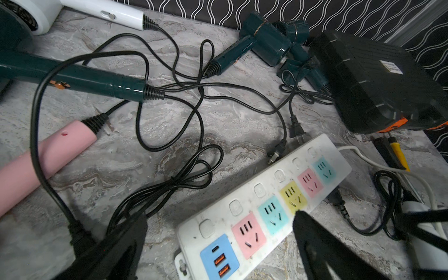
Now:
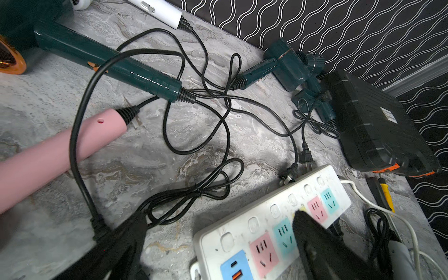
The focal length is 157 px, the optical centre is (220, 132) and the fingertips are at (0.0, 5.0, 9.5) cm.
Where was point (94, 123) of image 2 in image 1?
[58, 137]
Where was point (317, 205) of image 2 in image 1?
[310, 177]
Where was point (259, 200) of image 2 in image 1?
[242, 183]
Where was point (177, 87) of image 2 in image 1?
[141, 86]
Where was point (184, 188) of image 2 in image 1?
[160, 184]
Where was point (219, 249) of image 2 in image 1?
[198, 236]
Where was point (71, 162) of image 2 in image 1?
[37, 176]
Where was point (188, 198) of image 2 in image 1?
[165, 192]
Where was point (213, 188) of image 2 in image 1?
[193, 179]
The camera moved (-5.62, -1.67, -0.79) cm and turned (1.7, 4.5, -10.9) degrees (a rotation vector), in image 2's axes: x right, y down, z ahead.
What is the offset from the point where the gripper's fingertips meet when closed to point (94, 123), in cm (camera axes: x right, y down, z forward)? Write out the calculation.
Same point in image 1: (58, 137)
Lens distortion: small
Without the rotation = (58, 137) rotated by (-1.7, -4.5, 10.9) degrees = (32, 108)
Disparity in x = 32 - 94 = -62 px
Pixels from centre = 32 - 220 = -188 px
Depth = (focal length * move right - pixels from centre * move ahead) / disparity = (157 * (-5.62) - (-188) * (-0.79)) / (-62) = (-882.34 - 148.52) / (-62) = -1030.86 / (-62) = 16.6 cm
Right of the camera = (x - centre x) * depth / focal length = (94 - 220) * 16.6 / 157 = -13.3 cm
Down from the camera = (y - centre y) * depth / focal length = (123 - 132) * 16.6 / 157 = -1.0 cm
Offset = (right, down, depth) - fingertips = (-13.3, -1.0, 16.6) - (0.0, 5.0, 9.5) = (-13.3, -6.0, 7.1) cm
Between the fingers? no
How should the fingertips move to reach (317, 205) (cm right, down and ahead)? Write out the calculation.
Same point in image 1: (310, 177)
Lens distortion: small
Without the rotation = (310, 177) rotated by (-1.7, -4.5, 10.9) degrees = (285, 195)
Disparity in x = 285 - 317 = -32 px
Pixels from centre = 285 - 220 = 65 px
Depth = (focal length * move right - pixels from centre * move ahead) / disparity = (157 * (-5.62) - 65 * (-0.79)) / (-32) = (-882.34 - (-51.35)) / (-32) = -830.99 / (-32) = 26.0 cm
Right of the camera ~ 16.2 cm
Down from the camera ~ 11.3 cm
Offset = (right, down, depth) - fingertips = (16.2, 11.3, 26.0) - (0.0, 5.0, 9.5) = (16.2, 6.3, 16.5) cm
Between the fingers? no
